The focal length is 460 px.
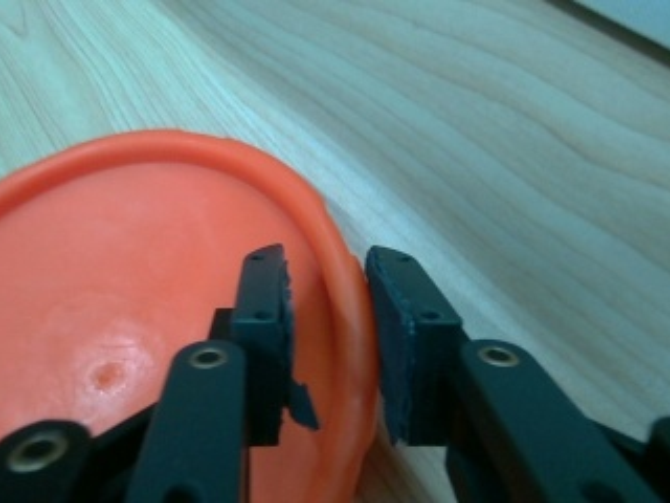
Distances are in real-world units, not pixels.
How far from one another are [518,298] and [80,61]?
184 mm

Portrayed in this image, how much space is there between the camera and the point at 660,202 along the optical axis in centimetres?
12.0

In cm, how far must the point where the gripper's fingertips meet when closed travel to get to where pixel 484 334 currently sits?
4.1

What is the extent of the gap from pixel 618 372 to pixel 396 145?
8.0cm

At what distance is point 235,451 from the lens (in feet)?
0.158

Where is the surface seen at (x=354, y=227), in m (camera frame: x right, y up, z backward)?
(0.005, 0.007, -0.130)

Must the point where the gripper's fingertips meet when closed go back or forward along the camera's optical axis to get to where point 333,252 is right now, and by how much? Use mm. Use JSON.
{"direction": "back", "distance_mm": 18}

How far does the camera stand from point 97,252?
0.386 feet

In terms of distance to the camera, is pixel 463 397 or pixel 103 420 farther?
pixel 103 420

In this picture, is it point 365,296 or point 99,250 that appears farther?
point 99,250

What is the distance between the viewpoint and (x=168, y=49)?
17.1 centimetres

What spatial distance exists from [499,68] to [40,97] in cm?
17.1

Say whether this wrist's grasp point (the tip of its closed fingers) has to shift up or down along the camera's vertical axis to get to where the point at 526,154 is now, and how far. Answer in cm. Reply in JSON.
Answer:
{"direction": "up", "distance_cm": 3.3}

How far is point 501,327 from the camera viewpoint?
0.373ft

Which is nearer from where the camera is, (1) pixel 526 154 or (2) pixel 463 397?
(2) pixel 463 397

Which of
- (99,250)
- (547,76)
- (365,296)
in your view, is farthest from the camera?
(547,76)

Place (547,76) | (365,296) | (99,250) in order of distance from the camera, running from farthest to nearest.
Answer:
(547,76) > (99,250) > (365,296)

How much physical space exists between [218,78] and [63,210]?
0.071m

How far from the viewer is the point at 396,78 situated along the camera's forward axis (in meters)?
0.147

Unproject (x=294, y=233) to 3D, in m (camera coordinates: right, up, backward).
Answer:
(-0.010, 0.004, -0.108)

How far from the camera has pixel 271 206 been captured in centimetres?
11.4

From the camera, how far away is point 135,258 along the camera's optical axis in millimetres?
115

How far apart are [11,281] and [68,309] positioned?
0.072 ft

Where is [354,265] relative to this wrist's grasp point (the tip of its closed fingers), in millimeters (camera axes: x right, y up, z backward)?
(6, 4, 18)

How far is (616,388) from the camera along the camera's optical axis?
0.106 metres

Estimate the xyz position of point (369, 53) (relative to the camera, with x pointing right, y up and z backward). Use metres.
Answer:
(0.011, 0.066, -0.153)

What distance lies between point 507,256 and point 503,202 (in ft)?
0.051
